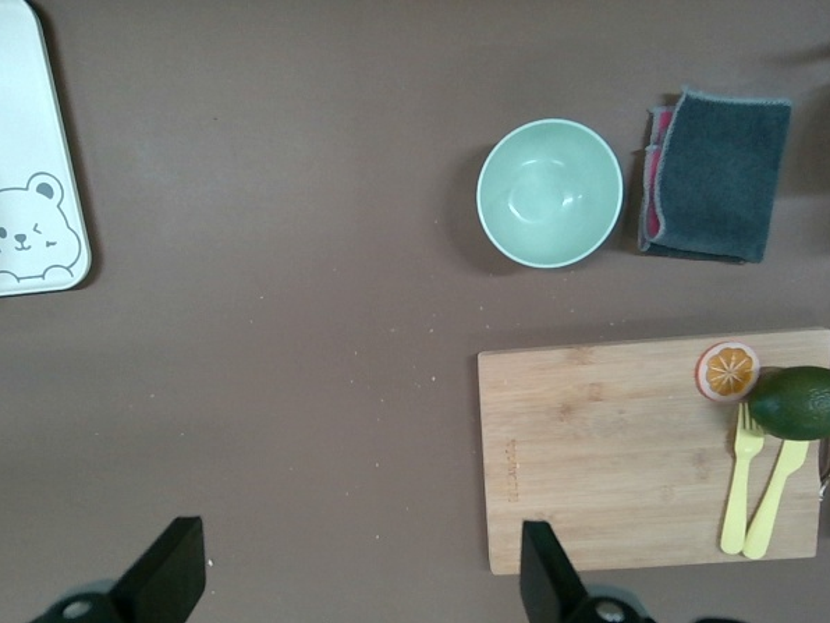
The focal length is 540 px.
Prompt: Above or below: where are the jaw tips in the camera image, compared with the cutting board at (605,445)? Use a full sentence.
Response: The jaw tips appear below the cutting board at (605,445) in the camera image.

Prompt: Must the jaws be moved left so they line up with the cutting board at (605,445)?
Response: nope

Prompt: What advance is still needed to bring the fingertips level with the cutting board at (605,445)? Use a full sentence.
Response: In the pointing direction, the distance still to close between the jaws and the cutting board at (605,445) is 35.2 centimetres.

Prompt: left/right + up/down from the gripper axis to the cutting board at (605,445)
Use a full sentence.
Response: To center the cutting board at (605,445) on the tool axis, the gripper moves 21.2 centimetres to the right and 8.8 centimetres down.

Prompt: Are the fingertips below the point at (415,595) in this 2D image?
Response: Nope.

